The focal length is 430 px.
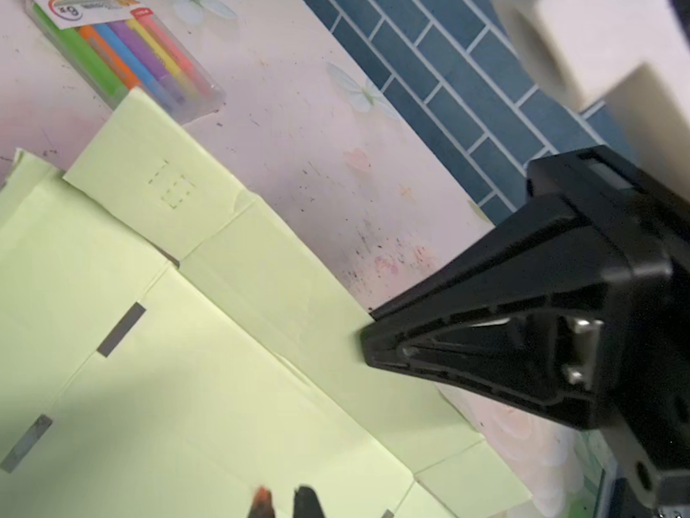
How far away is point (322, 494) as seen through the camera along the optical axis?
166 millimetres

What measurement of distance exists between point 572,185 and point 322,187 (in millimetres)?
289

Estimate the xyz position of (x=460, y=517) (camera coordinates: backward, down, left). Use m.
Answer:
(-0.194, 0.103, -0.048)

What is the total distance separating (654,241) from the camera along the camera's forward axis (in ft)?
0.432

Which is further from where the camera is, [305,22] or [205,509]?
[305,22]

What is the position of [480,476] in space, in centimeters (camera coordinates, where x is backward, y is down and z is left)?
(-18.8, 8.4, -5.4)

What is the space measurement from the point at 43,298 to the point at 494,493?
191mm

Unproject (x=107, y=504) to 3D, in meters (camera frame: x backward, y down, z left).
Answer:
(-0.139, 0.080, 0.083)

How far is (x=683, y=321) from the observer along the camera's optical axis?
0.432 ft

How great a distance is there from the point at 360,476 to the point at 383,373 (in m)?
0.037

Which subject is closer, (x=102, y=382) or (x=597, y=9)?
(x=597, y=9)

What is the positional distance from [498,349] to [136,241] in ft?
0.447

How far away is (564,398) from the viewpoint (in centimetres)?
15.9

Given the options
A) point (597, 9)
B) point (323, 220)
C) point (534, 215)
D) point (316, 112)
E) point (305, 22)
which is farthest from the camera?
point (305, 22)

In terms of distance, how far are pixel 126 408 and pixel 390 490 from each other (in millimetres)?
104

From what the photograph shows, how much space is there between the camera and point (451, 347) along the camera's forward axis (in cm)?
16.8

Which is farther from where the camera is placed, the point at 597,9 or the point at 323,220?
the point at 323,220

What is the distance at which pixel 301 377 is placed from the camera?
169 millimetres

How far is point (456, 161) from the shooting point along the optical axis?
2.198ft

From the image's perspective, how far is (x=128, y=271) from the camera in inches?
5.31

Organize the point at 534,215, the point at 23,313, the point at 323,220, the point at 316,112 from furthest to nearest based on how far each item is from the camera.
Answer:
the point at 316,112, the point at 323,220, the point at 534,215, the point at 23,313

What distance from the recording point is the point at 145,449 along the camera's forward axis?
0.143 metres

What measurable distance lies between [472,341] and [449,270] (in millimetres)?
31
